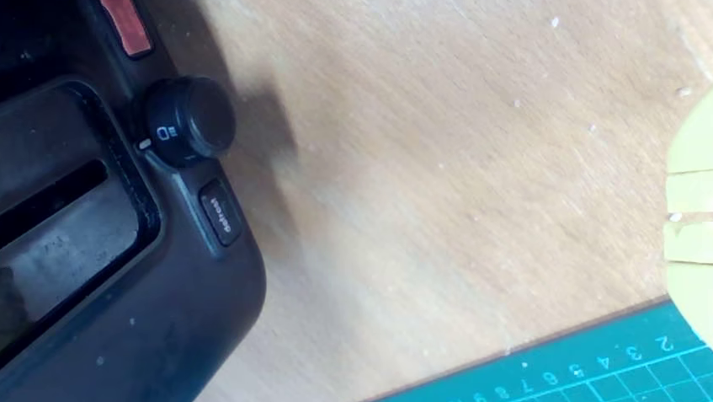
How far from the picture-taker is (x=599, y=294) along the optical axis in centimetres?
28.8

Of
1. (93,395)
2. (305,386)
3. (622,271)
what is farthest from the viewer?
(305,386)

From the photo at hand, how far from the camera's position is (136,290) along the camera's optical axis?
0.756ft

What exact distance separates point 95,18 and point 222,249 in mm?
105

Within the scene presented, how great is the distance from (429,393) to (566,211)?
137mm

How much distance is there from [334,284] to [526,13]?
0.17m

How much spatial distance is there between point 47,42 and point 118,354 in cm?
11.3

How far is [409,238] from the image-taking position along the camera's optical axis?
312 millimetres

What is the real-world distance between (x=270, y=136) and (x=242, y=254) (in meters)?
0.06

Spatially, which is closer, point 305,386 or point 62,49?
point 62,49

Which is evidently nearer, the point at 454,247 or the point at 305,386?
the point at 454,247

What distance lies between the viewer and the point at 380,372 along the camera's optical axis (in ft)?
1.19

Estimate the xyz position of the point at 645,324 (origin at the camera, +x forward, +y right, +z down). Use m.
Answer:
(0.285, 0.127, 0.055)

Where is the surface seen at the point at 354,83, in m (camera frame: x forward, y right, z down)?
(0.284, -0.001, -0.052)

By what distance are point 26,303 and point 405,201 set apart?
17.1 centimetres

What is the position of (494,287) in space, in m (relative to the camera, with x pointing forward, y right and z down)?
(0.307, 0.067, 0.042)

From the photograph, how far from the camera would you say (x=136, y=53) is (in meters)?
0.25

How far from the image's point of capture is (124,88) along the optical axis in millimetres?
245

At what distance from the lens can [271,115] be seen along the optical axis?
308 millimetres

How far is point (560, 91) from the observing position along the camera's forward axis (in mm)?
254

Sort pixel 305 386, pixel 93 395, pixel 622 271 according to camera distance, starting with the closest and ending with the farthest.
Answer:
1. pixel 93 395
2. pixel 622 271
3. pixel 305 386

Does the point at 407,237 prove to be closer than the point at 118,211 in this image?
No

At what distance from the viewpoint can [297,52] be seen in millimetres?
287
